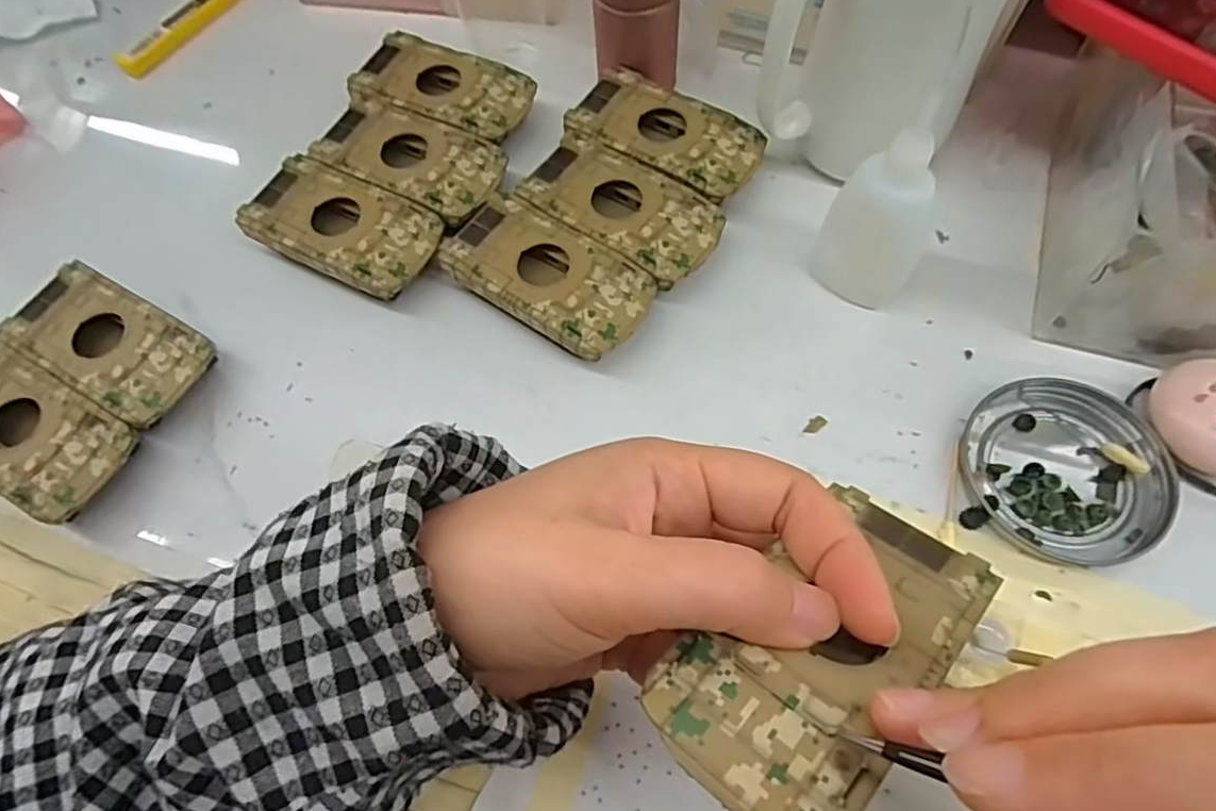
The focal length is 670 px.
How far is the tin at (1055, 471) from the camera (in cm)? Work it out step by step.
Endpoints: (957, 471), (1178, 473)
Physical size: about 9.1 cm
Apparent size = sqrt((1178 - 957)^2 + (473 - 471)^2) = 221 px
Depth = focal length * physical size / apparent size = 670 * 9.1 / 221 = 27.6 cm
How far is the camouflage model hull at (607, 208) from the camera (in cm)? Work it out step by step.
Endpoints: (549, 156), (707, 258)
Physical size: about 9.2 cm
Apparent size = sqrt((707 - 549)^2 + (258 - 156)^2) = 188 px
Depth = focal length * physical size / apparent size = 670 * 9.2 / 188 = 32.8 cm
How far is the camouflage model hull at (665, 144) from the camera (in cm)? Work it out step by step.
Endpoints: (585, 96), (754, 172)
Physical size: about 9.5 cm
Apparent size = sqrt((754 - 585)^2 + (172 - 96)^2) = 185 px
Depth = focal length * physical size / apparent size = 670 * 9.5 / 185 = 34.4 cm
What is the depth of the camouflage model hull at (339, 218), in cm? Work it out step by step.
Endpoints: (259, 191), (426, 265)
Physical size: about 9.1 cm
Apparent size = sqrt((426 - 259)^2 + (265 - 191)^2) = 183 px
Depth = focal length * physical size / apparent size = 670 * 9.1 / 183 = 33.3 cm
